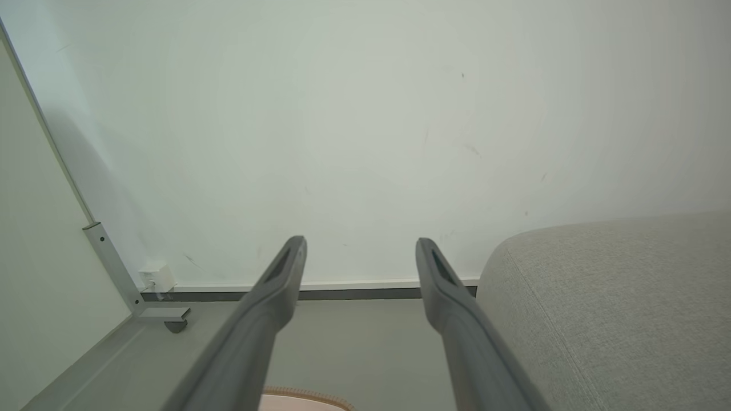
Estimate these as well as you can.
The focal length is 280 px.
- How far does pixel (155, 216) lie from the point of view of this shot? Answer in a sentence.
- The distance from the camera to pixel (155, 216) comes out to 87.4 centimetres.
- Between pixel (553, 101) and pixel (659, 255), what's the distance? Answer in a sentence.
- A string stretched from pixel (553, 101) to pixel (659, 255) would measure 39.3 centimetres.
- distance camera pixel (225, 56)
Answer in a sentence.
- The distance from the camera to pixel (225, 56) is 63.8 centimetres.
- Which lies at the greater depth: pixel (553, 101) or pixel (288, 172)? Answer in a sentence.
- Given pixel (553, 101) and pixel (288, 172), the farther one from the lens is pixel (288, 172).
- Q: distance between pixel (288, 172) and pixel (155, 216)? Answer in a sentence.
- A straight line from pixel (288, 172) to pixel (155, 216) would be 49.1 centimetres long.
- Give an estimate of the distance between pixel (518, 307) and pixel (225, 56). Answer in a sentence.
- The Euclidean distance from pixel (518, 307) to pixel (225, 56) measures 77.4 centimetres.
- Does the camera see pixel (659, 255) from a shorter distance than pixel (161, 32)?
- Yes.
